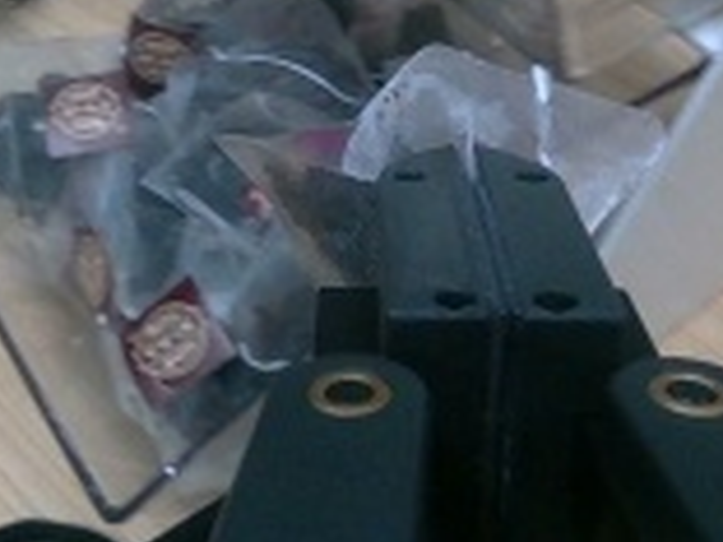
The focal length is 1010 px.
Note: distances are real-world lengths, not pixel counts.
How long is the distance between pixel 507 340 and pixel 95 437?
0.141 m

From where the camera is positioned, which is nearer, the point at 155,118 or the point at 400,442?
the point at 400,442

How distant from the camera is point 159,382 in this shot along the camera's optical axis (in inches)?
7.77

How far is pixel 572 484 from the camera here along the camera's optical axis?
8.5 cm

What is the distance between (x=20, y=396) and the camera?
267 millimetres

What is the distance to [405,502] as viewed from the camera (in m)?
0.063

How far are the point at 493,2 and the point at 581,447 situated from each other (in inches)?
4.07

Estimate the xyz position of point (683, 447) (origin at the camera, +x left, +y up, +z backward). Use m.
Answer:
(-0.021, -0.012, -0.068)

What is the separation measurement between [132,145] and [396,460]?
18.2 centimetres

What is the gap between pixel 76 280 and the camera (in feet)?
0.791

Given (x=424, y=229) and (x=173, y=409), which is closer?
(x=424, y=229)

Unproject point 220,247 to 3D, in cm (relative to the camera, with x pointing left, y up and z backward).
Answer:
(2.8, 0.5, -20.3)

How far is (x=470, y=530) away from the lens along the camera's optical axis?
87 millimetres

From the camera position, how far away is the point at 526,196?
0.357 feet

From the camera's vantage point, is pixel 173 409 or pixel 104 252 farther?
pixel 104 252

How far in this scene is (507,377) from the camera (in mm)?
83

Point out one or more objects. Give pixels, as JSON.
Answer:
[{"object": "clear bin", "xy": [81, 210]}, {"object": "clear sachet", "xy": [470, 122]}]
